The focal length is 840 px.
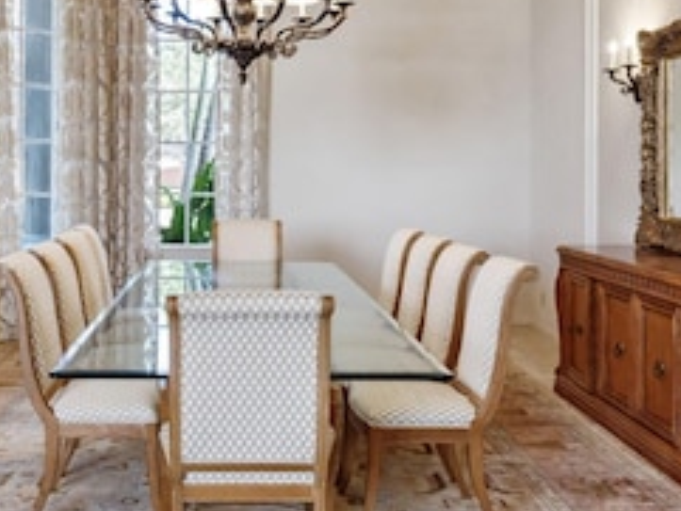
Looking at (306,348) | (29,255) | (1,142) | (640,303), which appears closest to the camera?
(306,348)

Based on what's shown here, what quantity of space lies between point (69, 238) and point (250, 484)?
1.79m

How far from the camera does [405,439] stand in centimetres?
287

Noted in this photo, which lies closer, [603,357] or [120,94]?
[603,357]

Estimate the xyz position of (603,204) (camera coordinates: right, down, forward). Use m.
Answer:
(1.52, -0.33, 5.20)

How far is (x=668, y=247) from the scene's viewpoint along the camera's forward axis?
13.9 feet

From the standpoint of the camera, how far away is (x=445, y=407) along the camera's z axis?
2860 mm

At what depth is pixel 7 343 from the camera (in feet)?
17.4

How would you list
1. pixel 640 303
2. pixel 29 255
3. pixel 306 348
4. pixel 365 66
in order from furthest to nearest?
pixel 365 66 → pixel 640 303 → pixel 29 255 → pixel 306 348

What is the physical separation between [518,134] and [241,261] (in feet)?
8.85

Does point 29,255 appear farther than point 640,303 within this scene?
No

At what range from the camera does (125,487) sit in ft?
10.4

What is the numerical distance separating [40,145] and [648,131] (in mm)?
3830

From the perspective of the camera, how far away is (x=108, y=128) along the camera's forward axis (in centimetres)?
573

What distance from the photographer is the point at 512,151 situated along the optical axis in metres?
6.30

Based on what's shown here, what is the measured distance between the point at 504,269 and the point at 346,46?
3624mm

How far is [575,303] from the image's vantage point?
4460 mm

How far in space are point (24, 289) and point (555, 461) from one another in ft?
7.38

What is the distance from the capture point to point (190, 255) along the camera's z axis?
240 inches

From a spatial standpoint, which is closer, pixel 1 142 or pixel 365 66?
pixel 1 142

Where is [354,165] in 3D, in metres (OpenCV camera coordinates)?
(0.07, -0.68, 6.17)

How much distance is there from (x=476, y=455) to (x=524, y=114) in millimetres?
3910

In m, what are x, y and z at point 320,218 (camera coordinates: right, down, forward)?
(-0.17, -0.29, 6.16)
